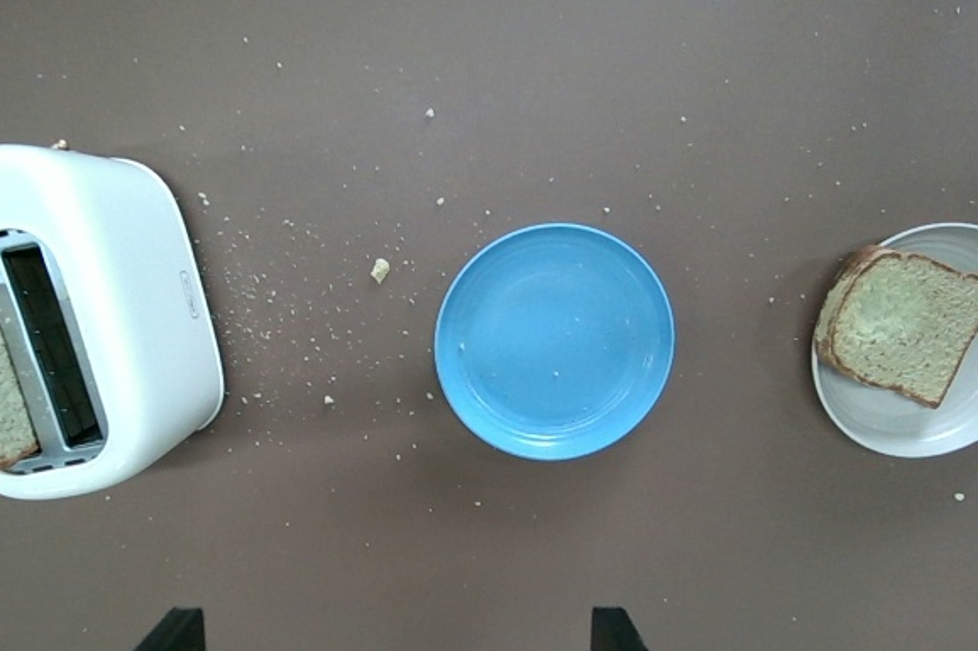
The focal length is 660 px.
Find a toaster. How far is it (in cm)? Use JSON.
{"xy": [73, 239], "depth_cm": 39.1}
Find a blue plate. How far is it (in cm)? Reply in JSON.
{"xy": [555, 323], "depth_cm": 55.5}
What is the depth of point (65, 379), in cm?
42.3
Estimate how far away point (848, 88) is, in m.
0.519
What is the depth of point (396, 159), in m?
0.532
